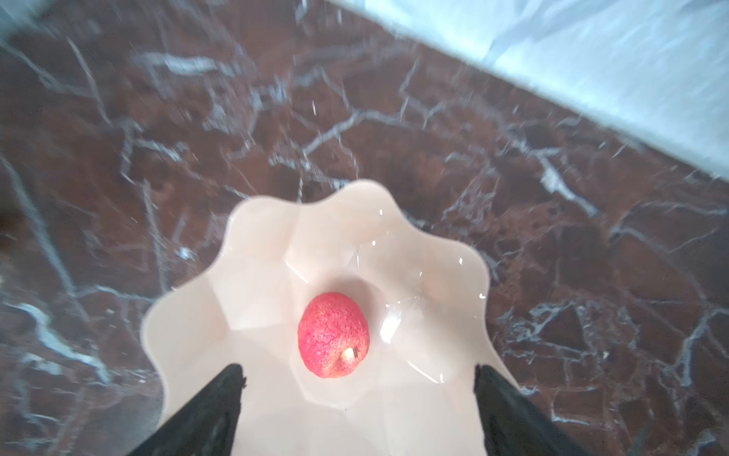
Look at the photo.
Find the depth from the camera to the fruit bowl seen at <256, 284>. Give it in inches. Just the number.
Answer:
8.6
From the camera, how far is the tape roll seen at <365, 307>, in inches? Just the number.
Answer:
Not in view.
